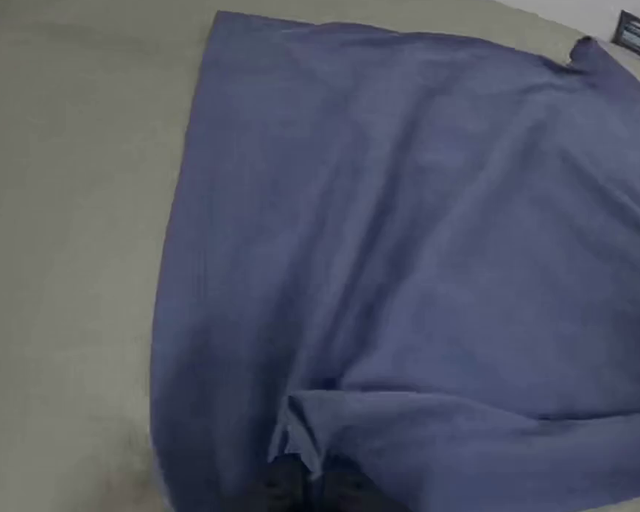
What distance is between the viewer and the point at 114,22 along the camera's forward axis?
0.387 metres

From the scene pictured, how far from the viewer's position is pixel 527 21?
2.552 feet

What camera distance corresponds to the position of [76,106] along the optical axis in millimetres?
259

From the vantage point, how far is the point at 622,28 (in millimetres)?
928

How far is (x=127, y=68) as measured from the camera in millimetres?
302

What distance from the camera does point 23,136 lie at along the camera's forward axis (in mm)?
232

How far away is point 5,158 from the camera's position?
21.8 centimetres

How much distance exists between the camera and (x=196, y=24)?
1.272 feet

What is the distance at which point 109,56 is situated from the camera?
31.8cm
